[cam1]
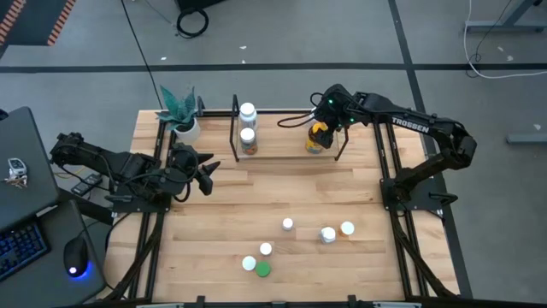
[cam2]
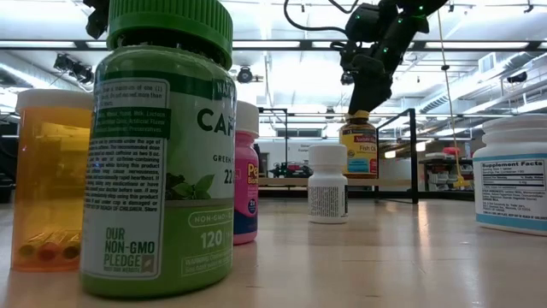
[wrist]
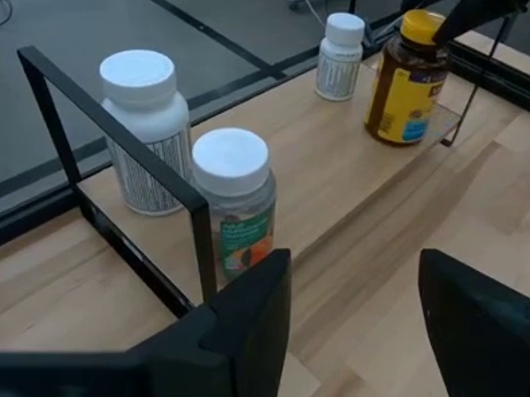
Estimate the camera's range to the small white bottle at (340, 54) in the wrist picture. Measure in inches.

20

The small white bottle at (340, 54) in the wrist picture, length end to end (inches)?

4

